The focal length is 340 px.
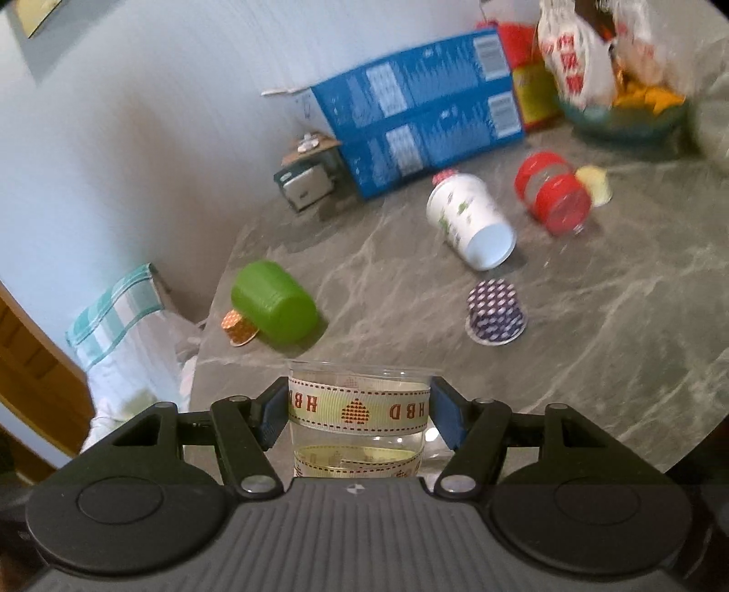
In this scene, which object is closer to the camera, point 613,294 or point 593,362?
point 593,362

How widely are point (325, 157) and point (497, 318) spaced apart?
540mm

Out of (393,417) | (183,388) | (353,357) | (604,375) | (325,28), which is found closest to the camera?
(393,417)

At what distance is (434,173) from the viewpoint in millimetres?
500

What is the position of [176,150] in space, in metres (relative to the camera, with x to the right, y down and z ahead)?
(-0.417, -0.347, 0.623)

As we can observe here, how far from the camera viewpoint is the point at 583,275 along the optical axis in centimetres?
24.6

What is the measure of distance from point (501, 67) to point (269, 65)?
0.455m

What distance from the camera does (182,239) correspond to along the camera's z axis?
75.0 cm

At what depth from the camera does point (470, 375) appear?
0.772 feet

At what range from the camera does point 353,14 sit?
51.3 cm

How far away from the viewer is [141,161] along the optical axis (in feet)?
2.013

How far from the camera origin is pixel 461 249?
11.40 inches

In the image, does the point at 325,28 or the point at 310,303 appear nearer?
the point at 310,303

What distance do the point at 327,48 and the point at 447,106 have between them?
1.070ft

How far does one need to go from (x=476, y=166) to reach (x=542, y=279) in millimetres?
274

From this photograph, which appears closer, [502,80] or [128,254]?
[502,80]

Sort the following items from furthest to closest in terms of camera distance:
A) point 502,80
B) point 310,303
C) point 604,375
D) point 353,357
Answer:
point 502,80
point 310,303
point 353,357
point 604,375

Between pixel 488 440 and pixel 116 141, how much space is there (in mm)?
879

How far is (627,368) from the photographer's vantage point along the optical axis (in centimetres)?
17.6

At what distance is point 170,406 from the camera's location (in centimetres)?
8.4

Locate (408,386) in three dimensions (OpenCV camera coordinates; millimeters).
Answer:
(17, 29, 119)

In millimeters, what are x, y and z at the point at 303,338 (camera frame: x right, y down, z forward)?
(-61, 34, 346)

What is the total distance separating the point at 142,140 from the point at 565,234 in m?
0.818
